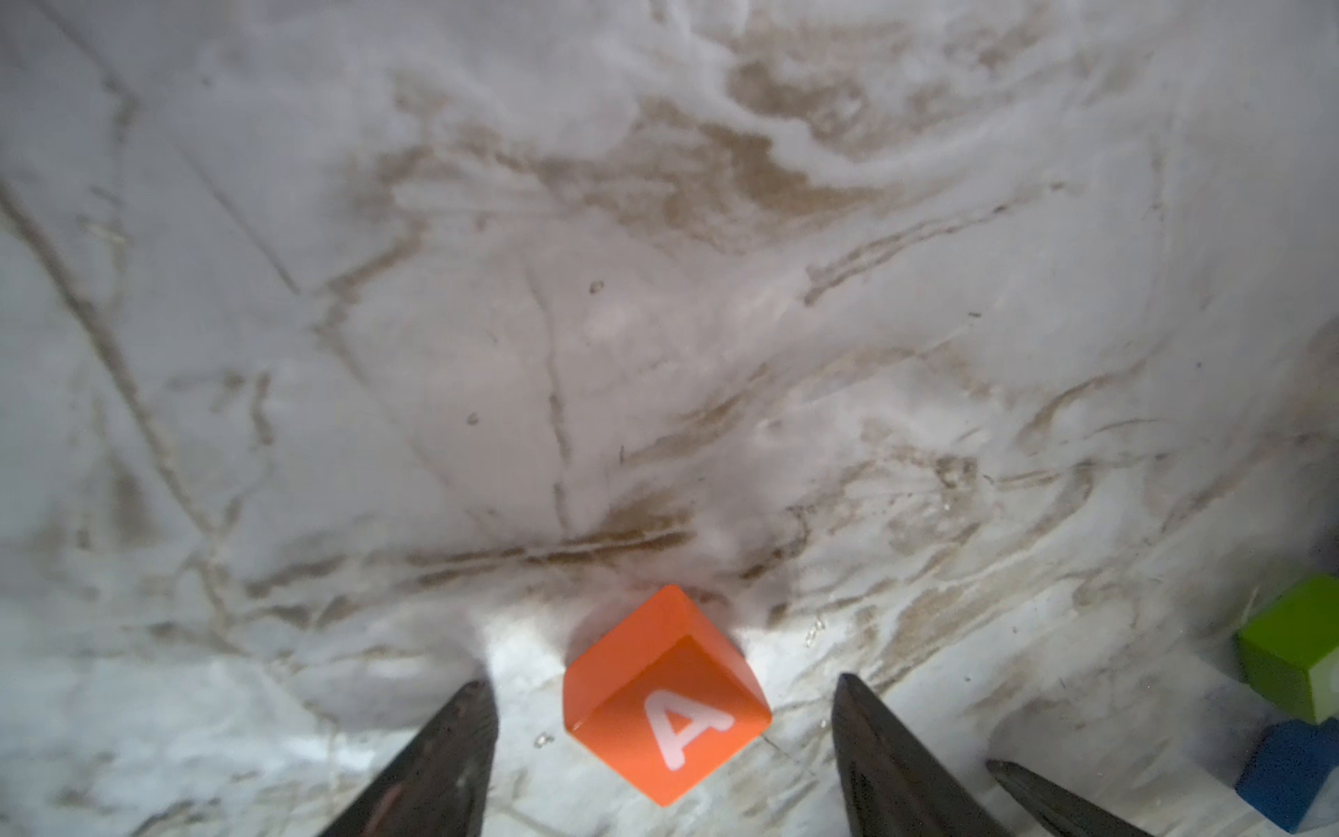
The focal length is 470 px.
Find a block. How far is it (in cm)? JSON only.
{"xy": [665, 699], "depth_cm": 8.6}
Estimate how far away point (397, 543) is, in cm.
8.2
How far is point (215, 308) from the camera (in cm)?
6.7
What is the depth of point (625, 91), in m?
0.07
